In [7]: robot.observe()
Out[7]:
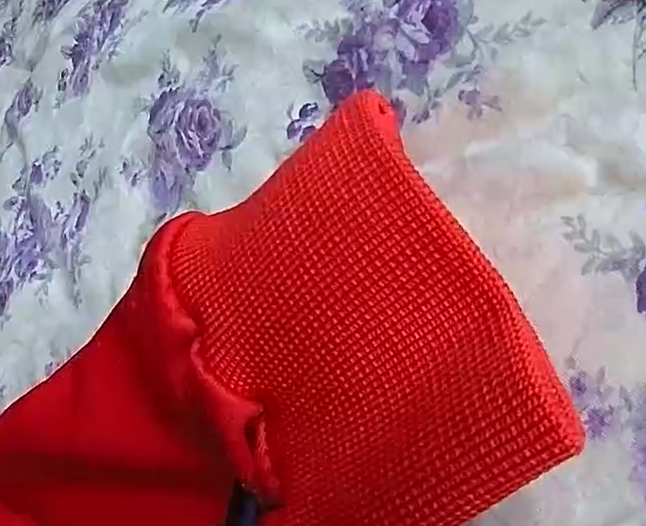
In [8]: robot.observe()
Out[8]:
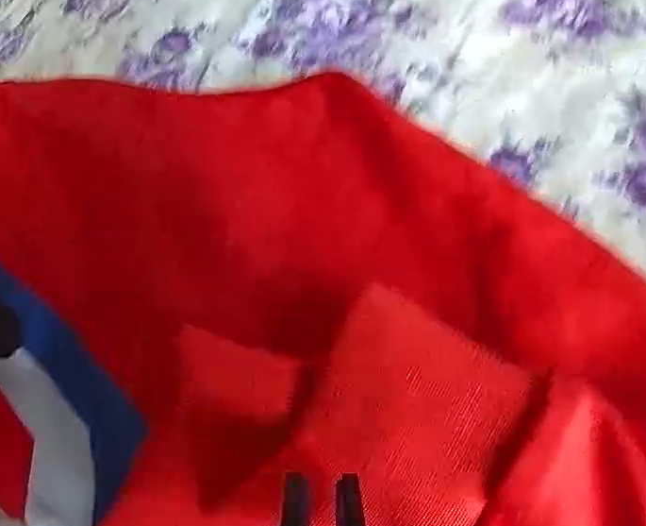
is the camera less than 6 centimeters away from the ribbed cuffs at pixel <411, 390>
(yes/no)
No
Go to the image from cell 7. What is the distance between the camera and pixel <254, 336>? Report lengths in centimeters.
Maybe 10 centimeters.
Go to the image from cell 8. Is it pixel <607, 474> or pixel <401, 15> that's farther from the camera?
Pixel <401, 15>, it's more distant.
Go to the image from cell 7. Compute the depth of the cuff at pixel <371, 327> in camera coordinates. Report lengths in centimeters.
The camera is 9 centimeters from the cuff at pixel <371, 327>.
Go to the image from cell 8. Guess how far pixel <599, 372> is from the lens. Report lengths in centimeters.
Around 14 centimeters.
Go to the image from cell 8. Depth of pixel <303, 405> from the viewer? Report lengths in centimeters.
Its depth is about 15 centimeters.
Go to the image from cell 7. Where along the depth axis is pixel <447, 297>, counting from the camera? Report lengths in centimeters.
9 centimeters from the camera.
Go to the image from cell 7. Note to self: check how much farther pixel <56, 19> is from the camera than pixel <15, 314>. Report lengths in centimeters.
Pixel <56, 19> is farther by 5 centimeters.
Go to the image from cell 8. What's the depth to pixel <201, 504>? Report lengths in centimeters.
Depth: 14 centimeters.
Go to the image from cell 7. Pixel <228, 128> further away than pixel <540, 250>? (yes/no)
Yes
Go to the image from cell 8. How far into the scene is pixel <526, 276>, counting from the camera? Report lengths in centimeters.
About 16 centimeters.
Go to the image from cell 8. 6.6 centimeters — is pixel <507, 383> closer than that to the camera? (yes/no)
No
